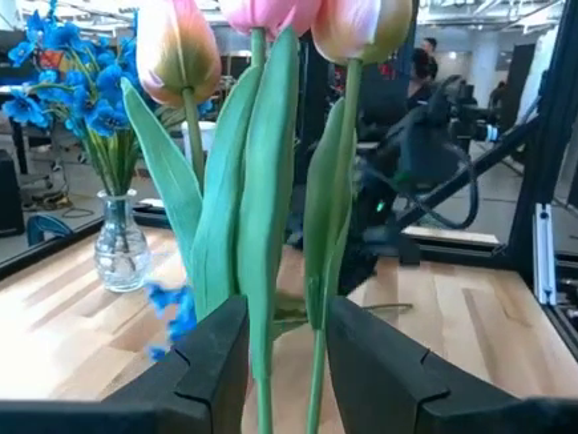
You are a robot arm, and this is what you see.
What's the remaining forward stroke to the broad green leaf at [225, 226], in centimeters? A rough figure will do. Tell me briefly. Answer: Roughly 3 cm.
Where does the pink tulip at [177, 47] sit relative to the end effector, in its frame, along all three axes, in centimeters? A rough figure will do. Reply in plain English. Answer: 4 cm left, 7 cm up and 7 cm forward from the fingertips.
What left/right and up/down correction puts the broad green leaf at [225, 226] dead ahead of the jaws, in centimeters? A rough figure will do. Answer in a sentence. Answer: The offset is 2 cm left and 1 cm up.
